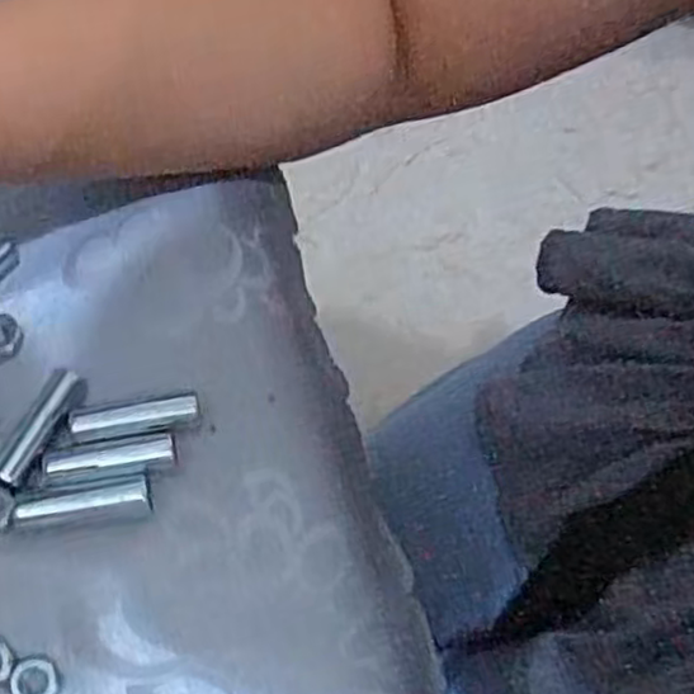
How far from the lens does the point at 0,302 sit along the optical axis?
28.7 centimetres

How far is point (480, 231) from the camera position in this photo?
1.208 m

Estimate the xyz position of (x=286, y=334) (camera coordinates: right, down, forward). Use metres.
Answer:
(-0.021, -0.004, 0.303)

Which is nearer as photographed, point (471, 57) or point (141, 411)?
point (141, 411)

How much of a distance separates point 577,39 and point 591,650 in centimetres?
26.9

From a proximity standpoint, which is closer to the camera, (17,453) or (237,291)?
(17,453)

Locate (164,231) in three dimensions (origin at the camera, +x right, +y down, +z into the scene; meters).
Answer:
(-0.063, -0.040, 0.305)

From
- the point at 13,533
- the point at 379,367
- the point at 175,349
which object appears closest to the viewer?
the point at 13,533

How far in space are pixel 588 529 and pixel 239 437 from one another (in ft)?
0.745

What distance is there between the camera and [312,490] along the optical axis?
278mm

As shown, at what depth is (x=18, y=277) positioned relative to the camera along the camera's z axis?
0.292 metres

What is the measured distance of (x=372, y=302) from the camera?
1167 millimetres

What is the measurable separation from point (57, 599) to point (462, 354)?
0.950 m

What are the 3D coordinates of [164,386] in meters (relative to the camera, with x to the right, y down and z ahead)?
(-0.058, 0.012, 0.281)

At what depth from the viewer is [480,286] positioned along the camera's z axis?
1.196m

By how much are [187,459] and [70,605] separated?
0.054m

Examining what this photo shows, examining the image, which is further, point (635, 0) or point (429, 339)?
point (429, 339)

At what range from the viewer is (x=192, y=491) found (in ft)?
0.885

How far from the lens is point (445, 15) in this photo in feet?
1.064

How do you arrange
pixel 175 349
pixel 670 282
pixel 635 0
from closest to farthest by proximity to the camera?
pixel 175 349 → pixel 635 0 → pixel 670 282

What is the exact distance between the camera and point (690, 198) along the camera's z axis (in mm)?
1243

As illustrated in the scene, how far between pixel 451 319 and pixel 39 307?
0.924m

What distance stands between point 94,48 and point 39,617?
16.3 cm
